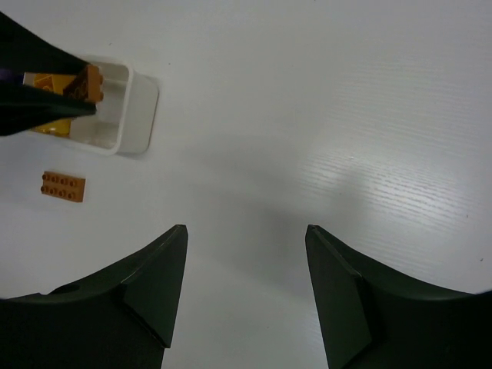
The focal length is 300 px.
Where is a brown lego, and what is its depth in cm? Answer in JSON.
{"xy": [62, 186], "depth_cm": 39.8}
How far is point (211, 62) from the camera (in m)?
0.340
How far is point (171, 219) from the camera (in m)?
0.356
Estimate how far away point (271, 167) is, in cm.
31.9
